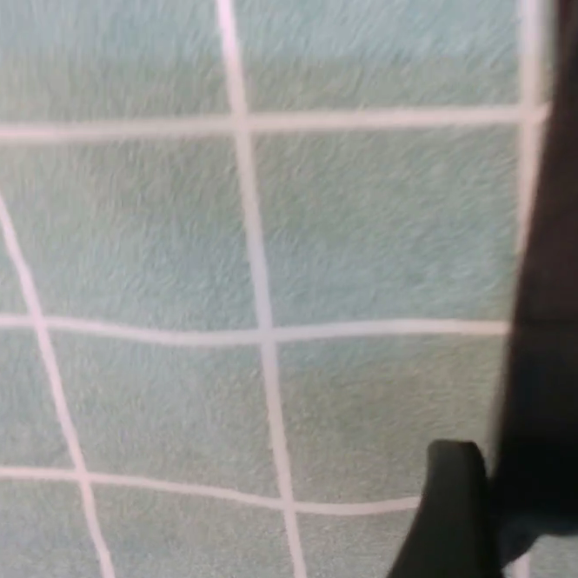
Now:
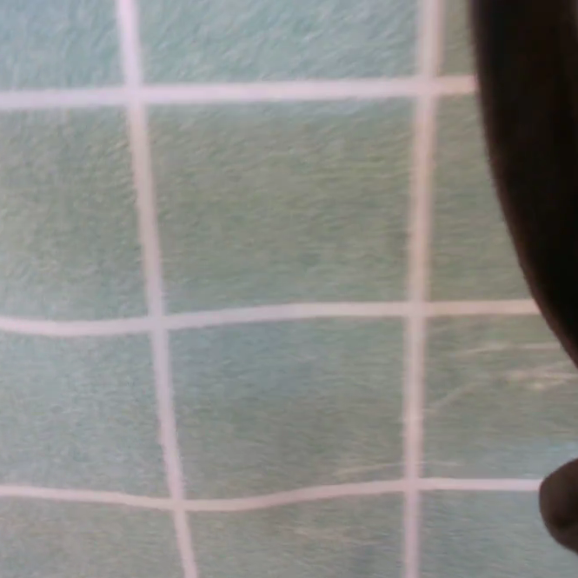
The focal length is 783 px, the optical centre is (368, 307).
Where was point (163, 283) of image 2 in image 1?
[269, 299]
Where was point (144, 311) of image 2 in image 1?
[253, 324]
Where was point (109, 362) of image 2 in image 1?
[218, 369]
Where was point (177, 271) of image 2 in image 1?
[283, 288]
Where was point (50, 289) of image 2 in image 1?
[163, 302]
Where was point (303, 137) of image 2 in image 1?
[409, 161]
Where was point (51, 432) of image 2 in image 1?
[165, 431]
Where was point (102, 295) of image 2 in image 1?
[211, 309]
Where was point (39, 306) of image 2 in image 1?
[153, 317]
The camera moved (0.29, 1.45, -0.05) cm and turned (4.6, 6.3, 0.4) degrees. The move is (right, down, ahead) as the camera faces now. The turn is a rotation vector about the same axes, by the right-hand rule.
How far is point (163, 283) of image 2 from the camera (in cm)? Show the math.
Same point in image 1: (269, 299)
Lens distortion: small
Without the rotation = (269, 299) rotated by (-4.6, -6.3, -0.4) degrees = (180, 364)
Shift in y = 364 - 283 = 81 px
Pixels from centre = 364 - 307 = 57 px
Depth = (focal length · move down - pixels from centre · move ahead) / shift = (783 · 1.45 - 57 · (-0.05)) / 81 = (1135.35 - (-2.85)) / 81 = 1138.2 / 81 = 14.1 cm
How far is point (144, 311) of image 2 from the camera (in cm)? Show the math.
Same point in image 1: (253, 324)
Lens distortion: small
Without the rotation = (253, 324) rotated by (-4.6, -6.3, -0.4) degrees = (163, 389)
Shift in y = 389 - 311 = 78 px
Pixels from centre = 389 - 307 = 82 px
Depth = (focal length · move down - pixels from centre · move ahead) / shift = (783 · 1.45 - 82 · (-0.05)) / 78 = (1135.35 - (-4.1)) / 78 = 1139.45 / 78 = 14.6 cm
